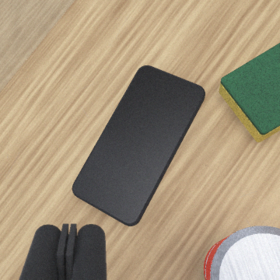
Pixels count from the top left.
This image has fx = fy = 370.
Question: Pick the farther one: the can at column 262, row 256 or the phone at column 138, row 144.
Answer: The phone

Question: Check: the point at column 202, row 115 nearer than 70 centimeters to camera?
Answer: Yep

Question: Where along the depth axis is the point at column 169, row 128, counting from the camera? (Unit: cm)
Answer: 34.5 centimeters

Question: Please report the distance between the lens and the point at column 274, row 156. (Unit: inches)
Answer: 13.2 inches

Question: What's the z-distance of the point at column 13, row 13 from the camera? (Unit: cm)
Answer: 130.1 centimeters

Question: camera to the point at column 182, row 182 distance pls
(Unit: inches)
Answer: 13.3 inches

